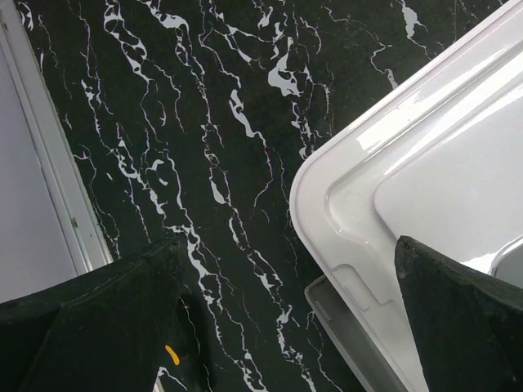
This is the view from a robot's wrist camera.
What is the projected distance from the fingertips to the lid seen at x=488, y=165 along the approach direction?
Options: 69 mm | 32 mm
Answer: 32 mm
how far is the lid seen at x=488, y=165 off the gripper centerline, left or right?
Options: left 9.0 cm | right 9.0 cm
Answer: right 9.0 cm
